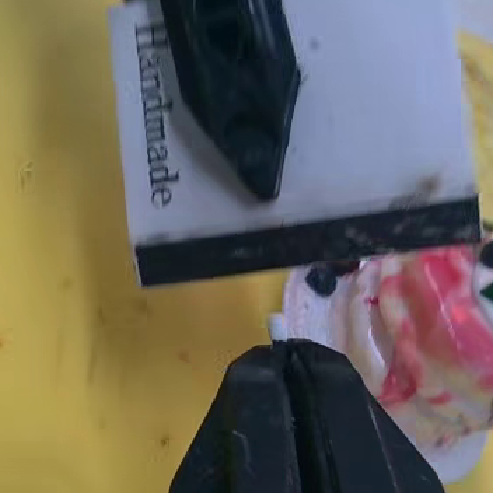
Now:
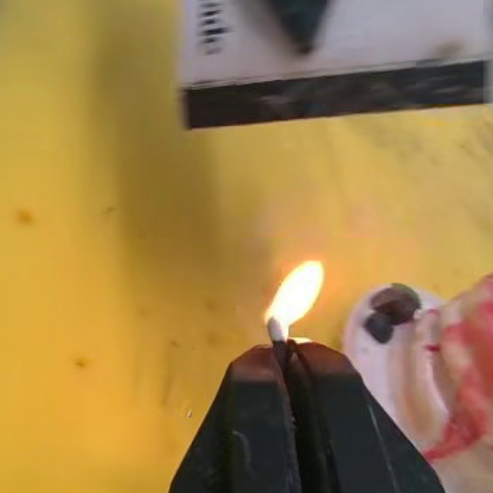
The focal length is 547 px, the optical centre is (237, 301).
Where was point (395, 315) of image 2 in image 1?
[338, 267]
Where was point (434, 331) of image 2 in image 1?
[374, 283]
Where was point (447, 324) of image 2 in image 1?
[385, 275]
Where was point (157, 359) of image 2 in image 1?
[82, 332]
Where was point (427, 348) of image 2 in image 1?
[367, 300]
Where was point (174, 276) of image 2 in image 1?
[99, 242]
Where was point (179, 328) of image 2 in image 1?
[106, 297]
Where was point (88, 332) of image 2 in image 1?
[5, 310]
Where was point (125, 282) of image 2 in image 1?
[45, 253]
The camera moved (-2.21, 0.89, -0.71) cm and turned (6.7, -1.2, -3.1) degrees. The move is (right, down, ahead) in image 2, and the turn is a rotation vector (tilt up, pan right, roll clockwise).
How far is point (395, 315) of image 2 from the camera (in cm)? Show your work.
In image 1: (338, 267)
Lens distortion: small
Corrected for the turn = (338, 267) rotated by (-6.7, 1.2, 3.1) degrees = (350, 337)
Shift in x = 350 − 395 = -45 px
Pixels from centre = 350 − 237 = 113 px
Depth = (focal length × move right − pixels from centre × move ahead) ÷ shift = (547 × (-2.21) − 113 × (-0.71)) ÷ (-45) = (-1208.87 − (-80.23)) ÷ (-45) = -1128.64 ÷ (-45) = 25.1 cm
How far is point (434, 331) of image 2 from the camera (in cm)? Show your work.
In image 1: (374, 283)
Lens distortion: small
Corrected for the turn = (374, 283) rotated by (-6.7, 1.2, 3.1) degrees = (386, 355)
Shift in x = 386 − 434 = -48 px
Pixels from centre = 386 − 237 = 149 px
Depth = (focal length × move right − pixels from centre × move ahead) ÷ shift = (547 × (-2.21) − 149 × (-0.71)) ÷ (-48) = (-1208.87 − (-105.79)) ÷ (-48) = -1103.08 ÷ (-48) = 23.0 cm
